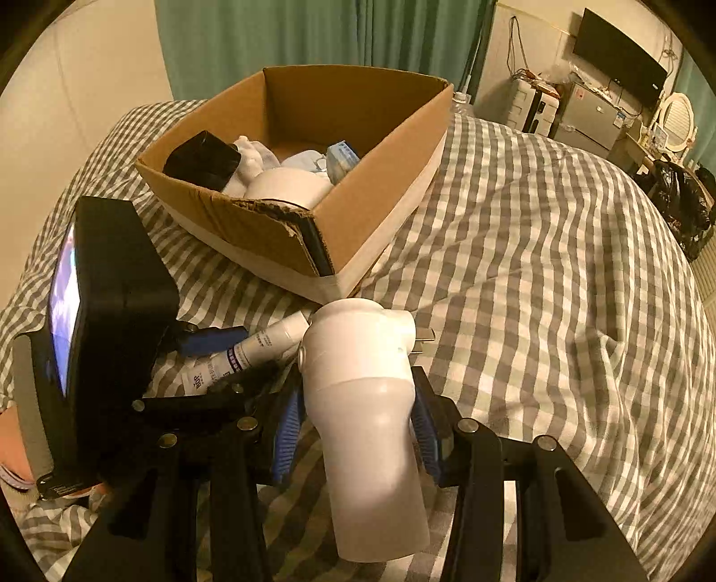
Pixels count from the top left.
**Question:** The point at (321, 470) is how far from the camera?
[A] 5.9 cm
[B] 10.9 cm
**Answer:** [B] 10.9 cm

**Question:** In terms of distance to the camera, which is greater: the open box at (381, 179) or the tube at (264, 345)?
[A] the open box
[B] the tube
**Answer:** [B] the tube

**Question:** Estimate depth: the checked bedcover at (560, 269).
[A] 3.9 cm
[B] 8.2 cm
[C] 17.3 cm
**Answer:** [C] 17.3 cm

**Question:** Which is farther away in this picture, the point at (345, 279) or the point at (220, 194)?
[A] the point at (220, 194)
[B] the point at (345, 279)
**Answer:** [B] the point at (345, 279)

**Question:** Guess how far the point at (541, 148) is from the lens.
[A] 44.9 cm
[B] 23.6 cm
[C] 12.4 cm
**Answer:** [B] 23.6 cm

**Question:** The point at (354, 79) closer than the point at (593, 281)?
[A] Yes
[B] No
**Answer:** [B] No

**Question:** how far is the checked bedcover at (560, 269) from the point at (242, 162) in real life
[A] 28.4 cm
[B] 55.6 cm
**Answer:** [A] 28.4 cm

